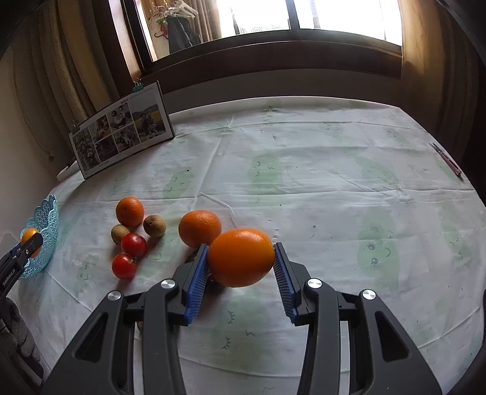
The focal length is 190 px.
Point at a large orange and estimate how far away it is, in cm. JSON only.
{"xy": [240, 255], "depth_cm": 10.0}
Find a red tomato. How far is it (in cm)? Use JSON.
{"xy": [134, 244], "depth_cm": 16.7}
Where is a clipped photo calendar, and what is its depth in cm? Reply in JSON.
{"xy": [135, 122], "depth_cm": 35.0}
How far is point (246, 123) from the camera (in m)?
0.349
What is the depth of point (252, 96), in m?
0.637
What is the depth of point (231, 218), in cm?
19.3
